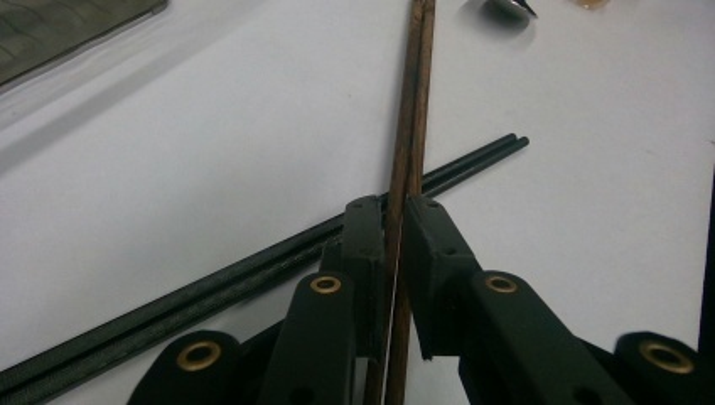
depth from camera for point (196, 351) Its depth is about 5.8 centimeters.
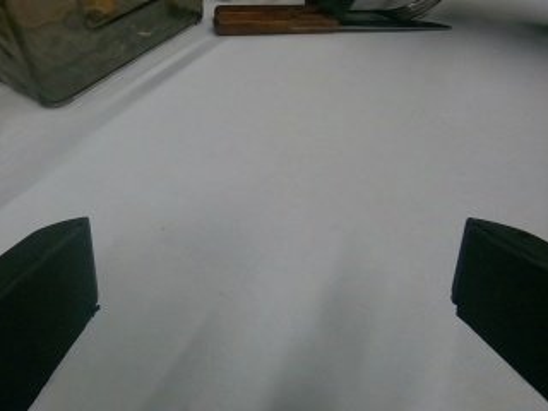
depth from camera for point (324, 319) Its depth is about 14.7 centimeters.
